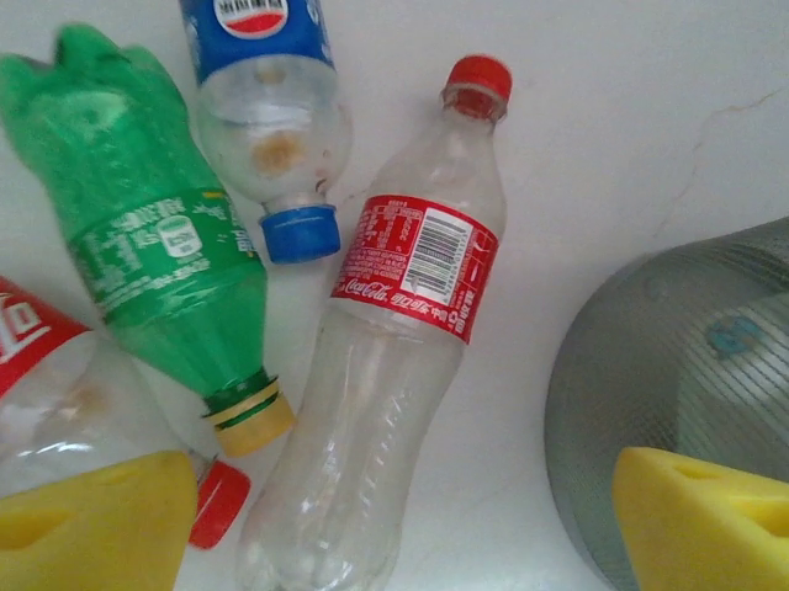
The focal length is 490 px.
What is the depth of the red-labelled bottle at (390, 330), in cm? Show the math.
Real span ~ 5.8 cm
Opposite edges: (327, 309), (463, 355)
Apparent span = sqrt((463 - 327)**2 + (355 - 309)**2) = 144 px
Depth = focal length * real span / apparent span = 490 * 5.8 / 144 = 19.7 cm
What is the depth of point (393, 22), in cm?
25.3
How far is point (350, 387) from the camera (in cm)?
19.1
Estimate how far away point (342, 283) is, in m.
0.193
